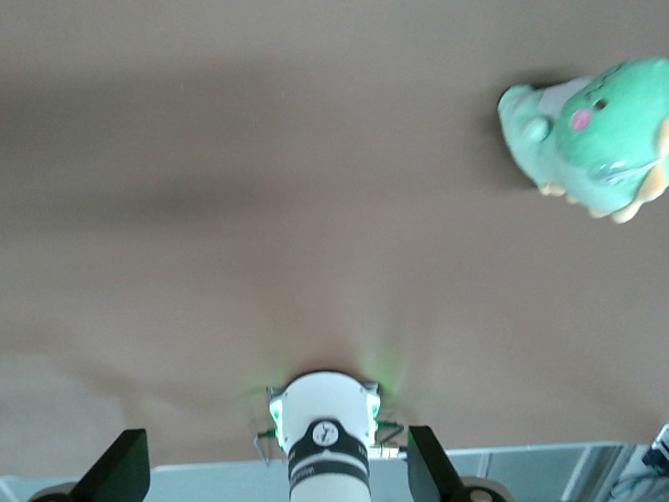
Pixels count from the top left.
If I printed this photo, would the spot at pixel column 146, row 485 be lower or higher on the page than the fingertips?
Lower.
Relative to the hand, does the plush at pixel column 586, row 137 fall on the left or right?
Right.
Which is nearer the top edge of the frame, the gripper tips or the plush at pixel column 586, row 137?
The plush at pixel column 586, row 137.
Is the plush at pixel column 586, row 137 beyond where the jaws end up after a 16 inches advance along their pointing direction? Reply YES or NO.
NO.
